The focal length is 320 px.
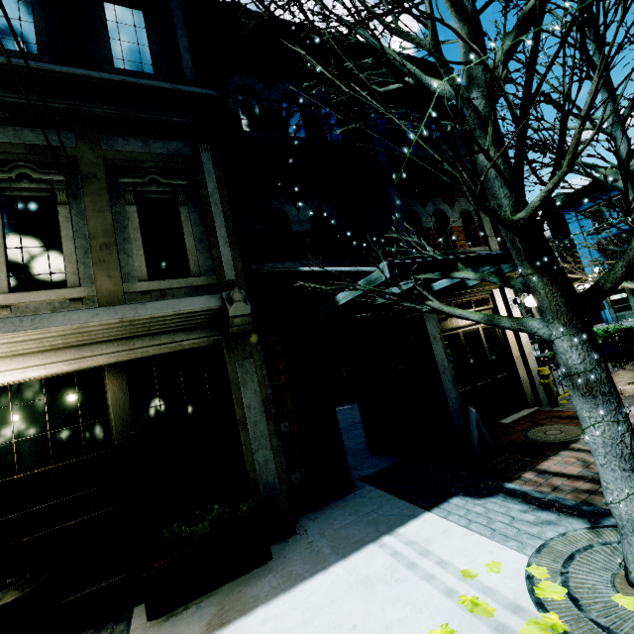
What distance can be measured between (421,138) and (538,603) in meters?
9.56

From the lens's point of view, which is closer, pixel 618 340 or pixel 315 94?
pixel 315 94

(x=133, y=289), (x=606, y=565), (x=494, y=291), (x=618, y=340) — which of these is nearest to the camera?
(x=606, y=565)

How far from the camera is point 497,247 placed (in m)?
8.64

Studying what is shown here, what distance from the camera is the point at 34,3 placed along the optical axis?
16.4ft

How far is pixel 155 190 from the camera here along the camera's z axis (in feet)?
16.7

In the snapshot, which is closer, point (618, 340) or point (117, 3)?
point (117, 3)

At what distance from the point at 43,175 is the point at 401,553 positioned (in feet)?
22.3

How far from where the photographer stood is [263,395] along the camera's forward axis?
16.2ft

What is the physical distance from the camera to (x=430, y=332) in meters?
6.98

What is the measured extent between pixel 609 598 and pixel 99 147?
771 cm

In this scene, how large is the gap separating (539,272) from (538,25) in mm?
1715

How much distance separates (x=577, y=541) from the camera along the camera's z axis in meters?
3.21

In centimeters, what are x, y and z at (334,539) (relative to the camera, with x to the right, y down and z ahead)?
(24, 302, 431)

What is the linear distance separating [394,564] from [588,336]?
309 cm

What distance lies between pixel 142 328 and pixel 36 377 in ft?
4.40

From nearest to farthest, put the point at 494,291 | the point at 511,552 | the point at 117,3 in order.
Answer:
the point at 511,552 < the point at 117,3 < the point at 494,291

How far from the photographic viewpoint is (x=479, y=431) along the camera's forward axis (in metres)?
7.32

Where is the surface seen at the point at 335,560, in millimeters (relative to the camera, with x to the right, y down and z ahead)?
(223, 2961, 3859)

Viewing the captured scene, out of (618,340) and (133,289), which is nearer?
(133,289)

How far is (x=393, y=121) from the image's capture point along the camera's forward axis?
8.27m

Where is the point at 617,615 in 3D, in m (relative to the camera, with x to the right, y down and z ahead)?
(2.26, 2.24, 2.38)

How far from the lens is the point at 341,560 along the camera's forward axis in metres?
3.83
